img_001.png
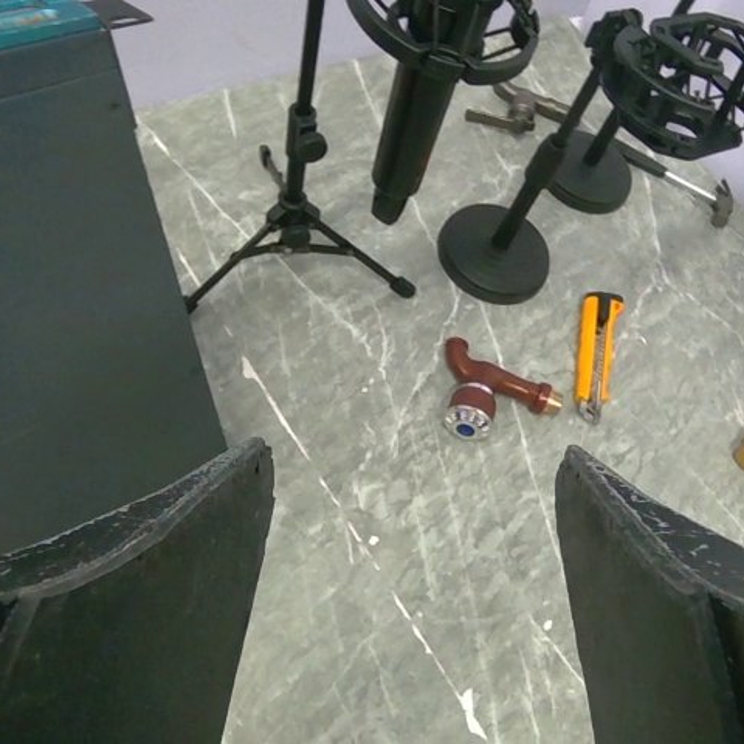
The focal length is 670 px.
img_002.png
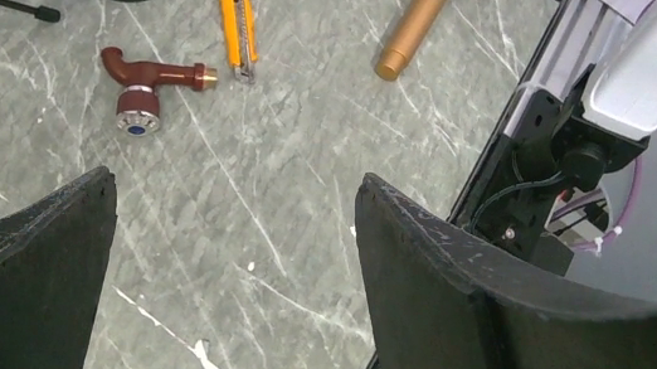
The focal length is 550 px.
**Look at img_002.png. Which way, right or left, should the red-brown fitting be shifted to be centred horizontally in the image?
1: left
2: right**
2

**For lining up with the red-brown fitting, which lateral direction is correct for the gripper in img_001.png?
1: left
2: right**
2

